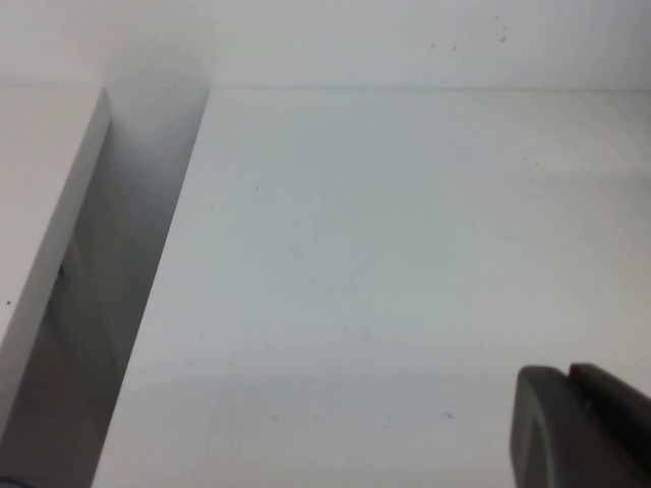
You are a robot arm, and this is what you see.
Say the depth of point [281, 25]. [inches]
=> 21.7 inches.
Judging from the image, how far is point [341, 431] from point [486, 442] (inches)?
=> 2.7 inches.
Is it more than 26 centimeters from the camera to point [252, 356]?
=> Yes.
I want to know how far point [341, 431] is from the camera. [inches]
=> 11.7 inches.
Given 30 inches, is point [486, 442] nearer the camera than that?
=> Yes.
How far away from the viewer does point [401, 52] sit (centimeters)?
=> 56.9 centimeters.
